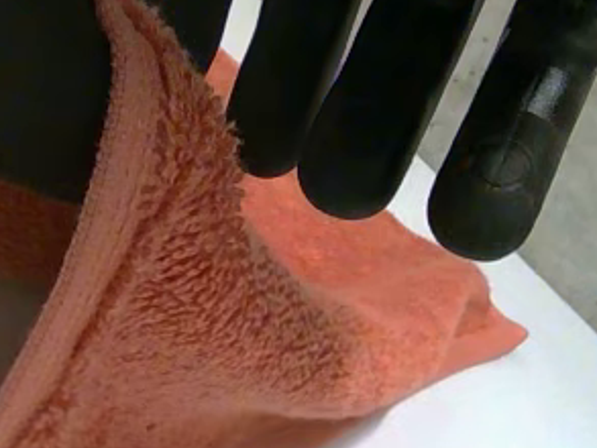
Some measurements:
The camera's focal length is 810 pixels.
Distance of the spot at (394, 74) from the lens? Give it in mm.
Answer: 132
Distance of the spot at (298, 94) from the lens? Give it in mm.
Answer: 147
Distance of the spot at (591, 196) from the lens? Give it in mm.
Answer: 626
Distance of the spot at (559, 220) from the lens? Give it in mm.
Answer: 638
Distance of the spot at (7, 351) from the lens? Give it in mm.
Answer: 200
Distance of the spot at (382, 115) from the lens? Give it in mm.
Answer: 132
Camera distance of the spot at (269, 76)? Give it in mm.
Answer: 146
